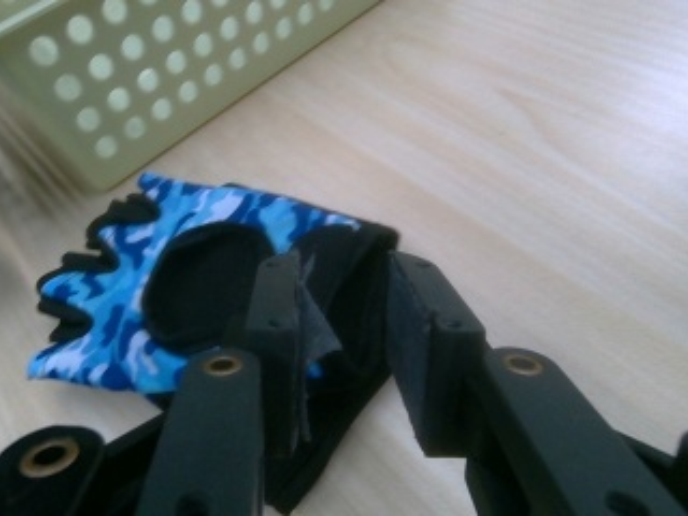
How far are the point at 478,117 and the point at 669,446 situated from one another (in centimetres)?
14.3

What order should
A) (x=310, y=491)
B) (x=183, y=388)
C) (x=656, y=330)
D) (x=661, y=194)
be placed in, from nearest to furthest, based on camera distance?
(x=183, y=388)
(x=310, y=491)
(x=656, y=330)
(x=661, y=194)

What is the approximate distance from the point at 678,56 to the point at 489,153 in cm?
10.4

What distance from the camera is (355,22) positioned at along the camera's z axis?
10.48 inches

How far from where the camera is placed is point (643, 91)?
21.7cm

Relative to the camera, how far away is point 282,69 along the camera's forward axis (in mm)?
249

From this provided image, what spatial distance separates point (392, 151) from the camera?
8.28 inches

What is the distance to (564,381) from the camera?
0.068 metres

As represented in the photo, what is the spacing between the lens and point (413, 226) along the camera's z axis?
0.187 m

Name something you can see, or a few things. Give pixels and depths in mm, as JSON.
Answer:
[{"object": "blue camouflage glove", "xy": [201, 284], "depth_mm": 150}]

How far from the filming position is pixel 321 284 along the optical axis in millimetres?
144

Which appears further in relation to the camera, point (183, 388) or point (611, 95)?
point (611, 95)

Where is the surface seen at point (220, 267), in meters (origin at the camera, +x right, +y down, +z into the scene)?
(-0.042, 0.003, 0.156)

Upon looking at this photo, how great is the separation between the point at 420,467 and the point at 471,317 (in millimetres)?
82

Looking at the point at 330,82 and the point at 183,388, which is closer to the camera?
the point at 183,388

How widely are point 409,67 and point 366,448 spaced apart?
184 millimetres

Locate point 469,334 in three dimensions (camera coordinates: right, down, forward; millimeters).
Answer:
(19, 12, 74)

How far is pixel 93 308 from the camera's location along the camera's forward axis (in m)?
0.151
